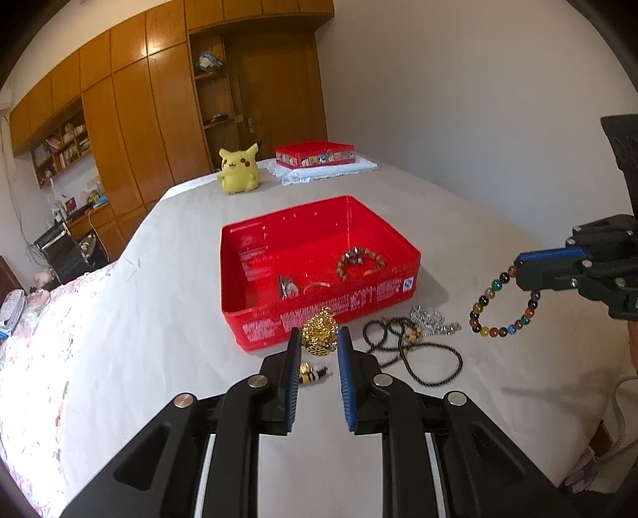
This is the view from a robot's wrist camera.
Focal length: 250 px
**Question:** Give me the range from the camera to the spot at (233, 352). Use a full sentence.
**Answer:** The distance from the camera to the spot at (233, 352) is 11.0 in.

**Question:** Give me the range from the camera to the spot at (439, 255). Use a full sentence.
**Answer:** The distance from the camera to the spot at (439, 255) is 15.2 in.

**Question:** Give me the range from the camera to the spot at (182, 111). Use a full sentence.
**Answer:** The distance from the camera to the spot at (182, 111) is 58.8 in.

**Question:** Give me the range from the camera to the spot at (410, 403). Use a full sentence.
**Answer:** The distance from the camera to the spot at (410, 403) is 2.6 in.

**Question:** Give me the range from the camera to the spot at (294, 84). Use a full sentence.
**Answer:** The distance from the camera to the spot at (294, 84) is 84.1 in.

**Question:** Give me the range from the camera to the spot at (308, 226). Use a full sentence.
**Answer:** The distance from the camera to the spot at (308, 226) is 18.2 in.

